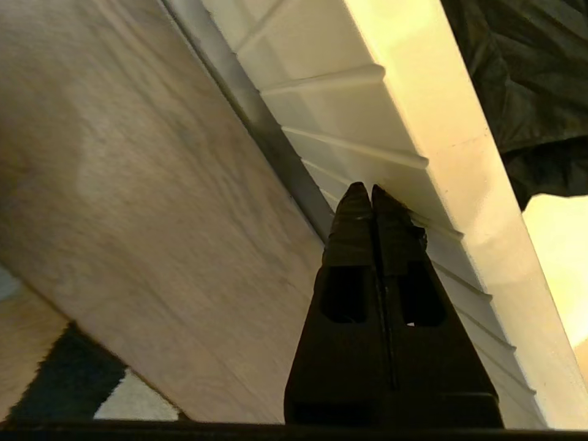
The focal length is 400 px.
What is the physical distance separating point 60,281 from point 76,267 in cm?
2.3

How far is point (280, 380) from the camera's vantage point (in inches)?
23.15

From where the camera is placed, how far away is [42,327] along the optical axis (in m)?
0.48

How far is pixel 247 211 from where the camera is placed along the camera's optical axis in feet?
1.68

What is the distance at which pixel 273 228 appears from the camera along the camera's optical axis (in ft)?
1.73

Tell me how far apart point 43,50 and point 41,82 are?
31mm

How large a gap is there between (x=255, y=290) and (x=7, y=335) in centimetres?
28.1

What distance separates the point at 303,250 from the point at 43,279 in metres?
0.31

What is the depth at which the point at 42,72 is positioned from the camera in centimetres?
42.2

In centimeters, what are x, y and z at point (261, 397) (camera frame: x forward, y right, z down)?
(58.6, -4.7, 26.2)

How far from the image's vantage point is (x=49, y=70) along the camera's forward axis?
0.42 meters

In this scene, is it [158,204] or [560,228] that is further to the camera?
[158,204]

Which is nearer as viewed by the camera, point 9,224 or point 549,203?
point 549,203

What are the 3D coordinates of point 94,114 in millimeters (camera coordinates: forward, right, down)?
(442, -212, -114)

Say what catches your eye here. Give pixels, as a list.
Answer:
- dark handle strip (264, 140)

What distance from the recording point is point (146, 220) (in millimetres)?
484

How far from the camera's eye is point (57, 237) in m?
0.46

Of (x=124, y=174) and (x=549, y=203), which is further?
(x=124, y=174)
